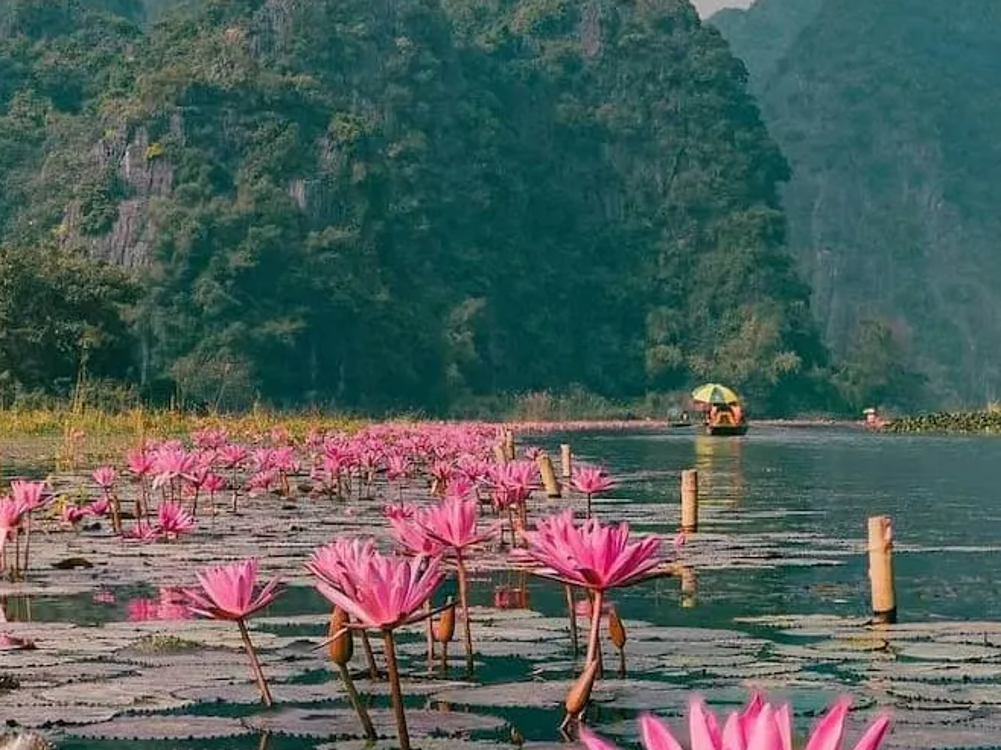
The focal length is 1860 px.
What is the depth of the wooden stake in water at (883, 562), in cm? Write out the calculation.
Edges: (879, 514), (883, 622)
Actual span ≈ 39.0 cm
Apparent span = √((883 − 879)² + (622 − 514)²) = 108 px
Depth = focal length × actual span ÷ apparent span = 1860 × 39.0 ÷ 108 = 671.7 cm
